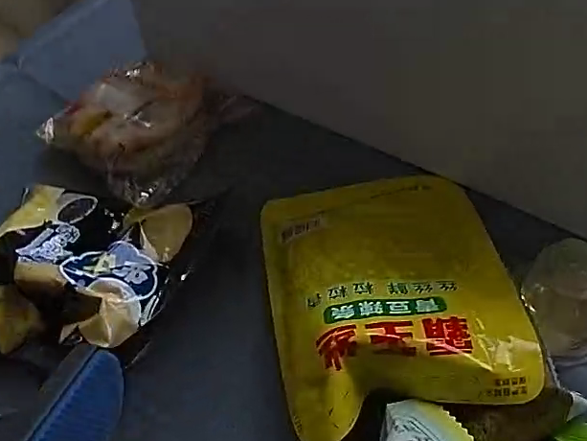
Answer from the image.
Q1. To centre the yellow snack pouch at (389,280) in the frame, would a right or left pan of the camera help?
A1. Right

Q2. Pulling the yellow snack pouch toward the side edge of the photo it's closest to: right or left?
A2. Right

